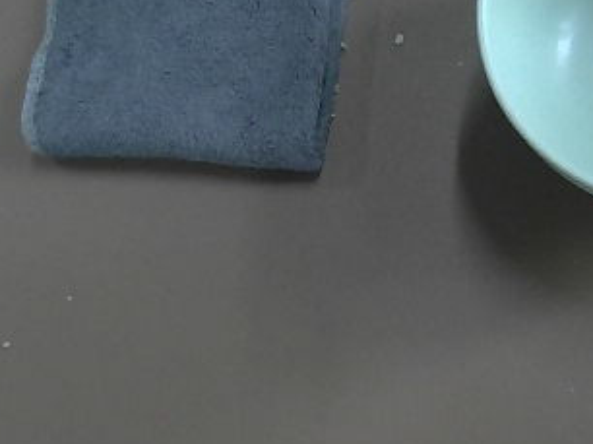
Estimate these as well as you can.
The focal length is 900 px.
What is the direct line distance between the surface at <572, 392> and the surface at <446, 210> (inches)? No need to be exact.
Approximately 3 inches.

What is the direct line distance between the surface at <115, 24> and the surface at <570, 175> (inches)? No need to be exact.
Approximately 8 inches.

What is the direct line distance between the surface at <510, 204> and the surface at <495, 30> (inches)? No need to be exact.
Approximately 3 inches.

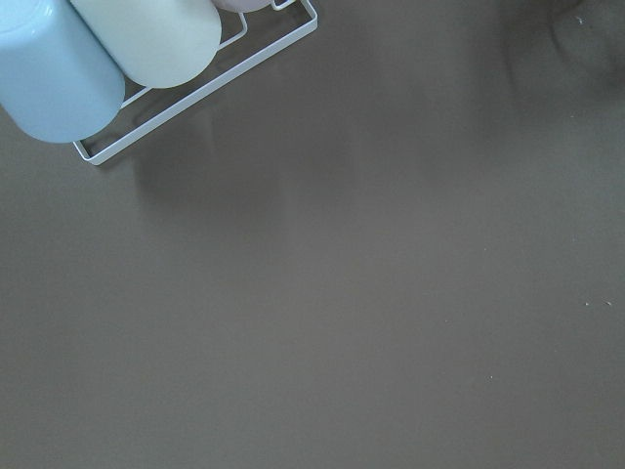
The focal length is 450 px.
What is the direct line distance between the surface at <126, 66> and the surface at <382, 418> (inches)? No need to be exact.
Approximately 12 inches.

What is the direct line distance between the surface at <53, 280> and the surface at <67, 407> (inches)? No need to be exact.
Approximately 4 inches.

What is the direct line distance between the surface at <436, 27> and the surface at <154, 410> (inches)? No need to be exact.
Approximately 15 inches.

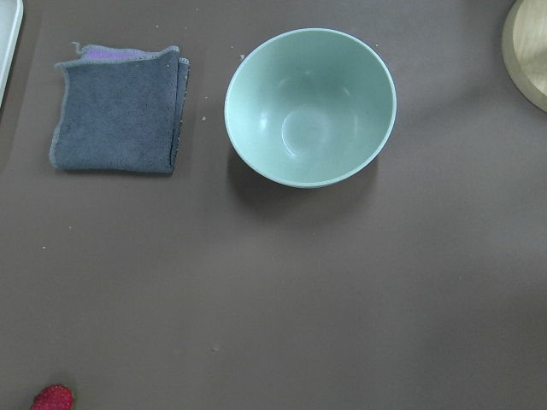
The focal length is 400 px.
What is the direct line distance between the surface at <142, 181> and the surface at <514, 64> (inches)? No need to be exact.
Approximately 14 inches.

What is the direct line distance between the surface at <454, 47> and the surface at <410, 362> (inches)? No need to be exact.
Approximately 11 inches.

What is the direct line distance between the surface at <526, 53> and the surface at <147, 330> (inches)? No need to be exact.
Approximately 16 inches.

